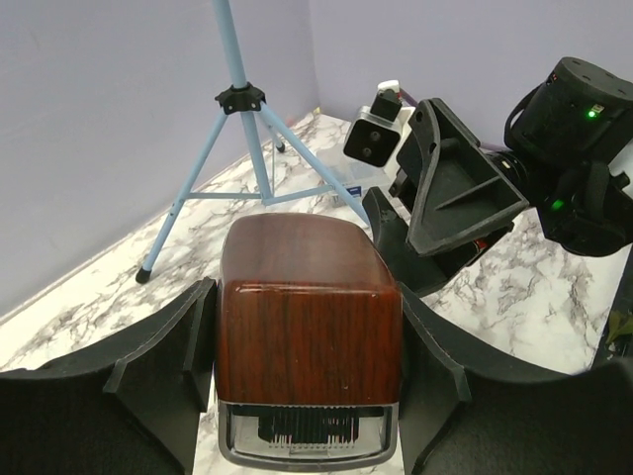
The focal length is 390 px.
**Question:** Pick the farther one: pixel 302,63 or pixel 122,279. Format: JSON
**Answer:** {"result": "pixel 302,63"}

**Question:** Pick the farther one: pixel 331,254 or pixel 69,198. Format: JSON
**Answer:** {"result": "pixel 69,198"}

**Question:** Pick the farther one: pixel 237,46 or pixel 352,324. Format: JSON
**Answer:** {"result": "pixel 237,46"}

